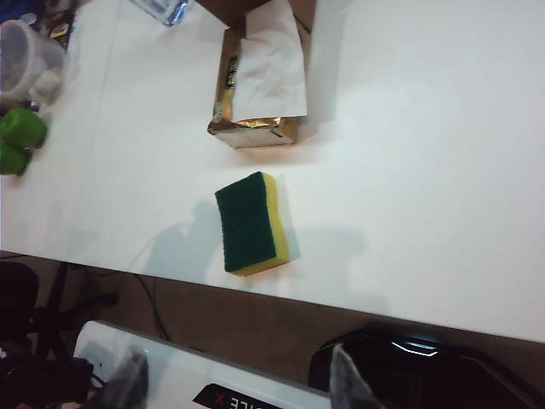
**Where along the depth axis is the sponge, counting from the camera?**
16.9 inches

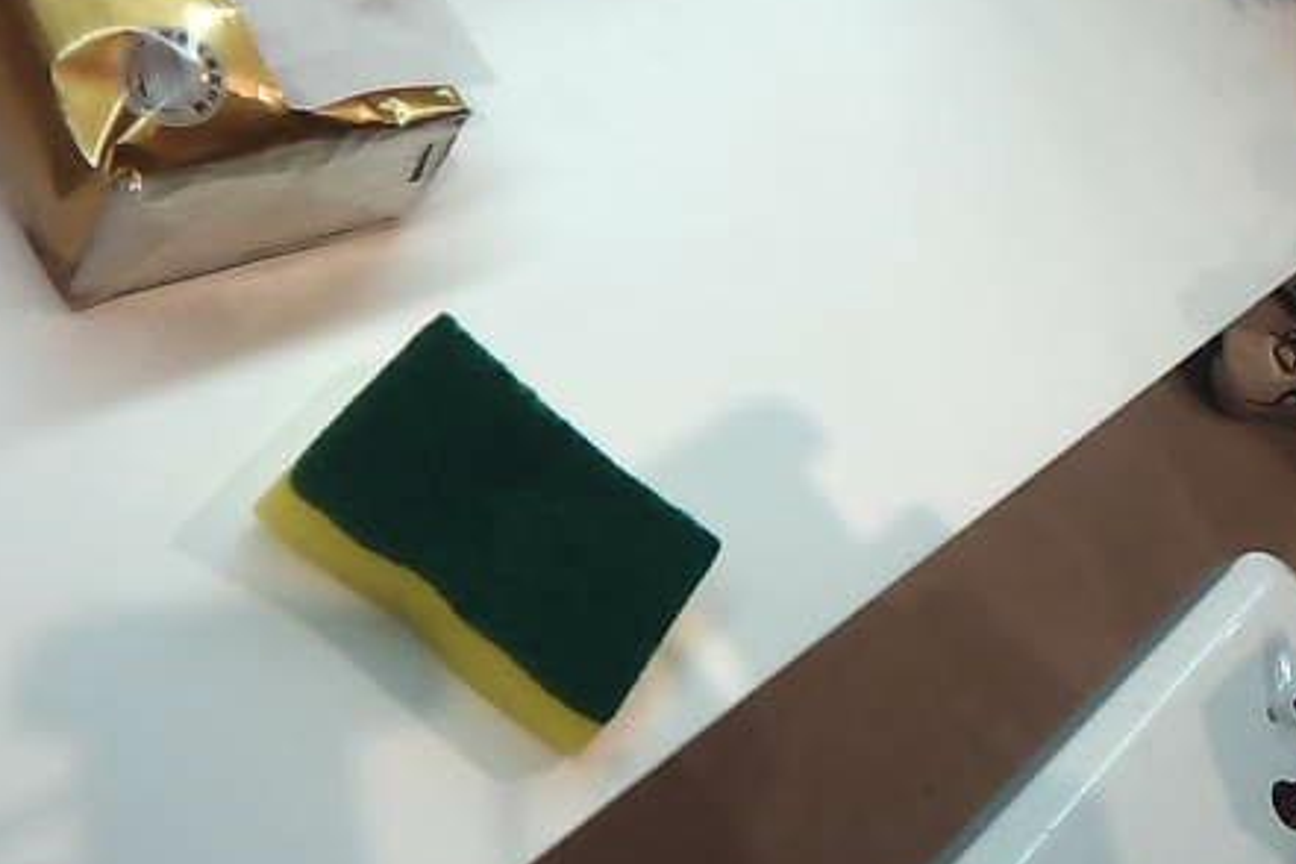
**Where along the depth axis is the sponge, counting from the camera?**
13.8 inches

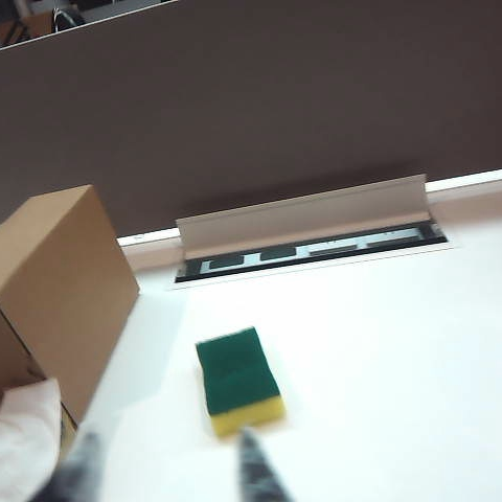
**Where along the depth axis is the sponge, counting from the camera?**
18.1 inches

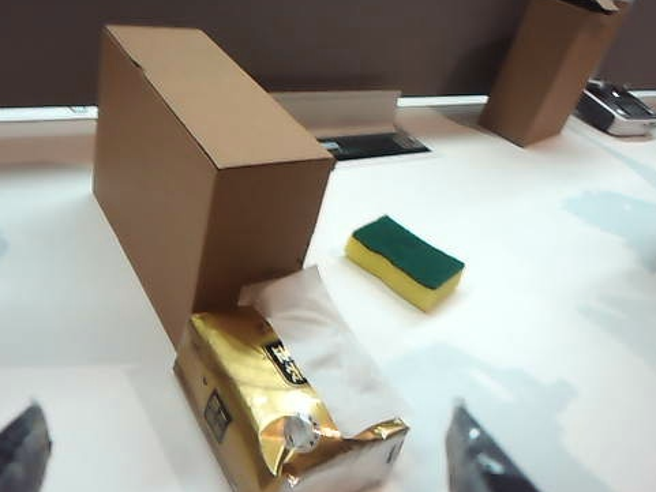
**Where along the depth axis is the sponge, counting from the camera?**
24.0 inches

